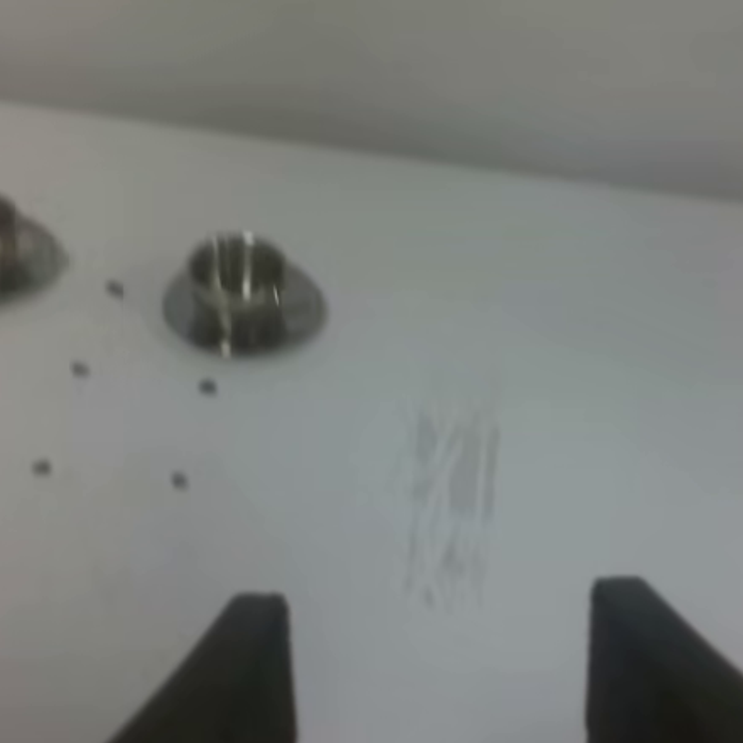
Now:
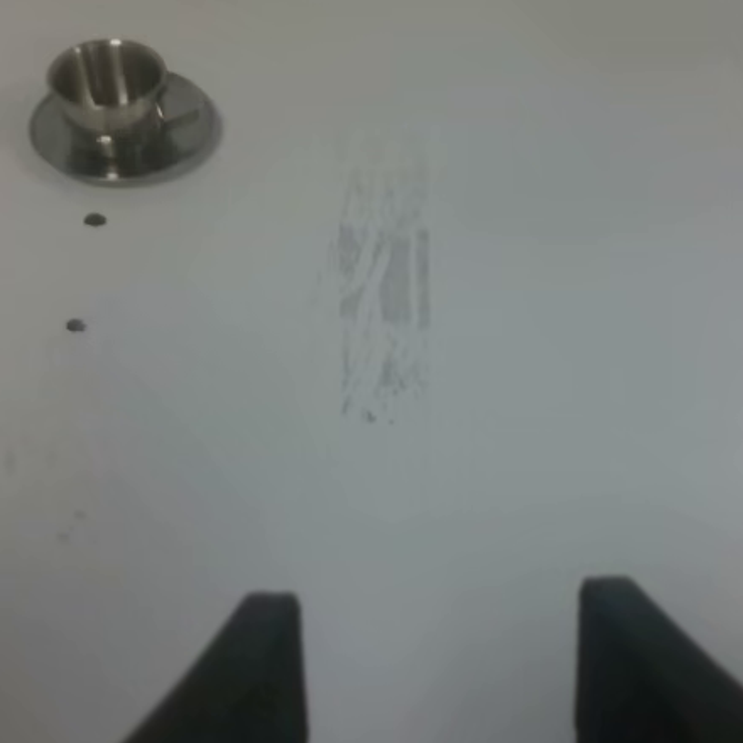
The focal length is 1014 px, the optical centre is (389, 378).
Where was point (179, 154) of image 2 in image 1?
[288, 335]
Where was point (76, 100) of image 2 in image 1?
[207, 283]
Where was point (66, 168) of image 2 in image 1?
[189, 337]
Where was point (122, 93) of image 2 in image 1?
[247, 283]
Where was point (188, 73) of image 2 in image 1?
[305, 265]
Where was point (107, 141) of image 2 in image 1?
[227, 317]
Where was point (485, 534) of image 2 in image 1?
[523, 725]
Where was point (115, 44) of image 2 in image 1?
[247, 238]
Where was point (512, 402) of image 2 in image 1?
[560, 602]
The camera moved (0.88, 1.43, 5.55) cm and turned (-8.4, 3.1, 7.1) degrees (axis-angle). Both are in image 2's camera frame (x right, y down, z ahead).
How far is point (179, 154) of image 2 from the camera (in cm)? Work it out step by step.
In image 1: (288, 335)
Lens distortion: small
With the camera's turn undone = (288, 335) rotated by (8.4, -3.1, -7.1) degrees = (216, 200)
Disparity in y = 200 − 154 = 46 px
Pixels from centre = 200 − 378 = -178 px
Depth = (focal length × move down − pixels from centre × move ahead) ÷ disparity = (1014 × 1.43 − (-178) × 5.55) ÷ 46 = (1450.02 − (-987.9)) ÷ 46 = 2437.92 ÷ 46 = 53.0 cm
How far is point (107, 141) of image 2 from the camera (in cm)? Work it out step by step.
In image 1: (227, 317)
Lens distortion: small
With the camera's turn undone = (227, 317) rotated by (8.4, -3.1, -7.1) degrees = (151, 189)
Disparity in y = 189 − 141 = 48 px
Pixels from centre = 189 − 378 = -189 px
Depth = (focal length × move down − pixels from centre × move ahead) ÷ disparity = (1014 × 1.43 − (-189) × 5.55) ÷ 48 = (1450.02 − (-1048.95)) ÷ 48 = 2498.97 ÷ 48 = 52.1 cm
